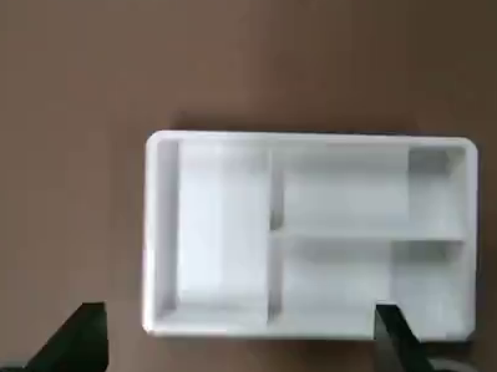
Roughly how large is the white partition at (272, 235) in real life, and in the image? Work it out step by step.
True size ≈ 23.8 cm
Endpoints: (144, 233), (478, 239)
Size in the image = sqrt((478 - 144)^2 + (239 - 233)^2) = 334 px
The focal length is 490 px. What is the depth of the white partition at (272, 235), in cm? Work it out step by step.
Distance = focal length * true size / size in the image = 490 * 23.8 / 334 = 34.9 cm
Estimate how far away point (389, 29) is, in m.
0.382
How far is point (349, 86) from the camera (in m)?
0.380
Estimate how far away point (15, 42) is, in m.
0.381
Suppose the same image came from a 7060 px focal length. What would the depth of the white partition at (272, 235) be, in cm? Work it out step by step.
Distance = focal length * true size / size in the image = 7060 * 23.8 / 334 = 503.1 cm
